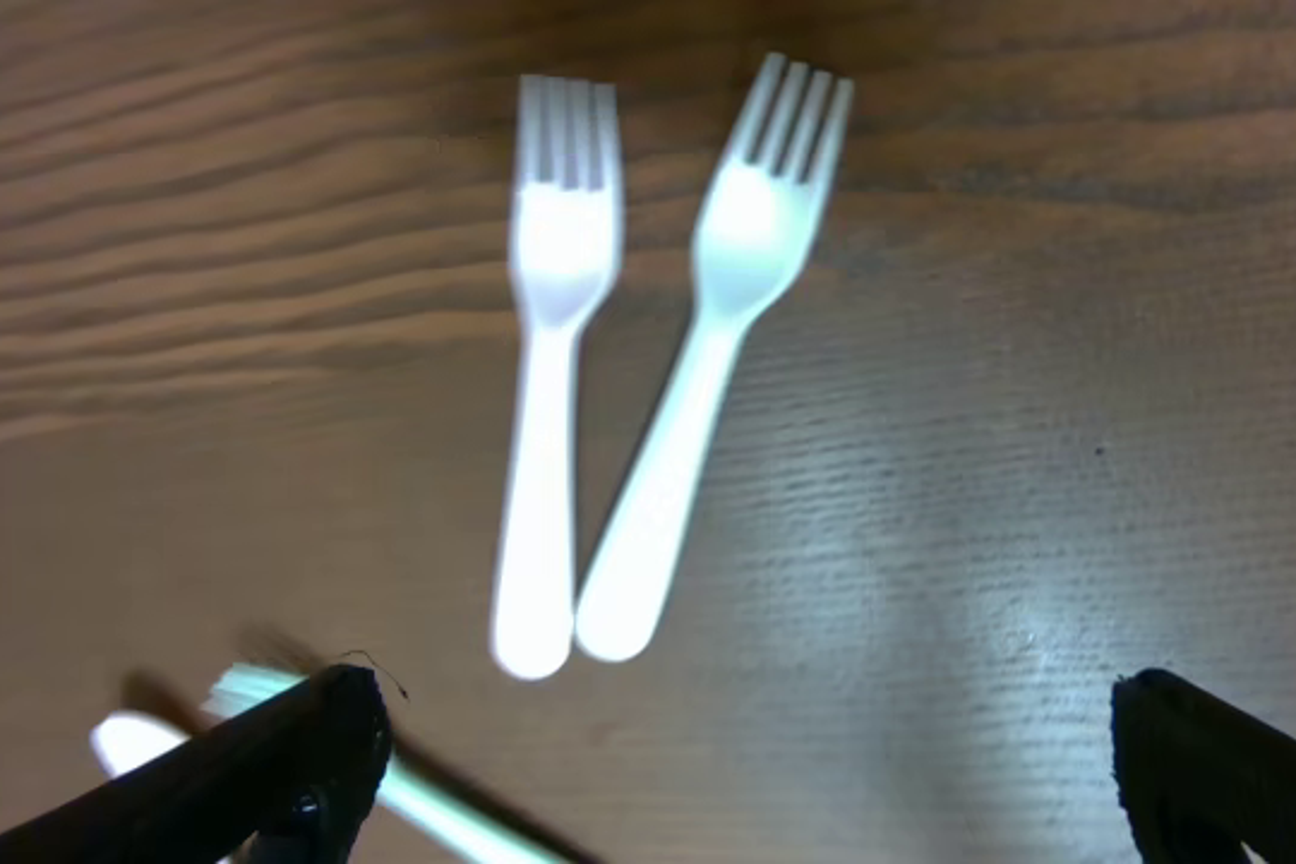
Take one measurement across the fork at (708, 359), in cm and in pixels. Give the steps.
Actual span ≈ 16.4 cm
Edges: (599, 659), (812, 75)
Apparent span = sqrt((812 - 599)^2 + (659 - 75)^2) = 622 px
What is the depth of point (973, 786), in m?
0.227
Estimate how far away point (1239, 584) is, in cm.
19.8
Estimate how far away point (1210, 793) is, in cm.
7.6
